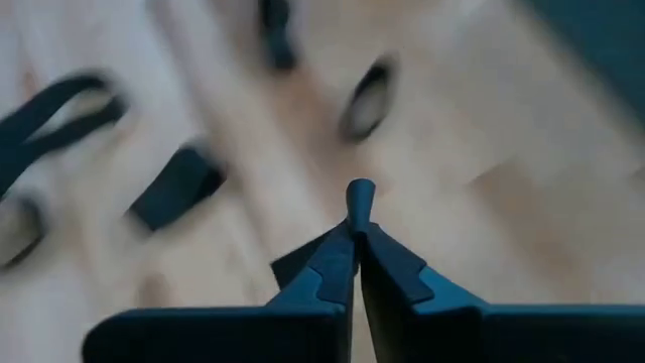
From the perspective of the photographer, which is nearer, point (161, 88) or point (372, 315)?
point (372, 315)

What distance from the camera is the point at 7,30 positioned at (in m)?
0.248

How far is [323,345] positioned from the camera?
0.035 meters

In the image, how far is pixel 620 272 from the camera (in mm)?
180

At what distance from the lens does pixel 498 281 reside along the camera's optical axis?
0.592 ft

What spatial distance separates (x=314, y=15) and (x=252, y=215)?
15.5 centimetres

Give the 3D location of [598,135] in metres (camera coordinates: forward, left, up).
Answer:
(0.205, -0.170, 0.029)

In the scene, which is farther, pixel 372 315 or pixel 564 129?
pixel 564 129

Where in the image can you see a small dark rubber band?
(360, 194)

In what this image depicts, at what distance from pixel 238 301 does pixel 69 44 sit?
23.0 cm

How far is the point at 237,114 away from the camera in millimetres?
219

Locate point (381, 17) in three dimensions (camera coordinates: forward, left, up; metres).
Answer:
(0.239, -0.039, 0.121)

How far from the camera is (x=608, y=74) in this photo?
8.25 inches

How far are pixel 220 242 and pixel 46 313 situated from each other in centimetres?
10.3

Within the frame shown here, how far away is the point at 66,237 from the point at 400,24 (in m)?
0.261

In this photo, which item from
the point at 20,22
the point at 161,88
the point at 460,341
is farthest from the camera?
the point at 20,22

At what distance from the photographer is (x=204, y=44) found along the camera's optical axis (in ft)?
0.779

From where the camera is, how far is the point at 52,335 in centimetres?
18.0
